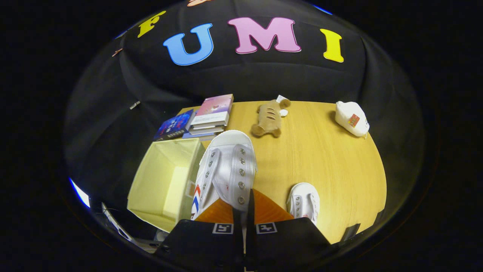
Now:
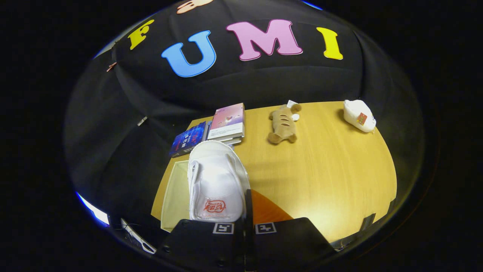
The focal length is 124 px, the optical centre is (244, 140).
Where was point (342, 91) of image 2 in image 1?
[338, 94]
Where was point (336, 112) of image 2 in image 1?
[328, 113]
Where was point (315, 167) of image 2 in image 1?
[296, 165]
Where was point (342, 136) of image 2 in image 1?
[330, 136]
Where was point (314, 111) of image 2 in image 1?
[304, 109]
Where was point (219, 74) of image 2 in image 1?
[214, 65]
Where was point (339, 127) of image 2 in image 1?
[328, 127]
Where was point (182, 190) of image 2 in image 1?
[156, 173]
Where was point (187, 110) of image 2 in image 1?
[179, 98]
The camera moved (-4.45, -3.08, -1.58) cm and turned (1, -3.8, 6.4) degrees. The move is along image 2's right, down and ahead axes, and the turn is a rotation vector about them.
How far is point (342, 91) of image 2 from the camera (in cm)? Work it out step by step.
In image 1: (338, 94)
Lens distortion: too large to triangulate
Depth ≈ 57.6 cm
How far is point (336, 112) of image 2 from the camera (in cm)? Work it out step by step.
In image 1: (328, 113)
Lens distortion: too large to triangulate
Depth ≈ 51.3 cm
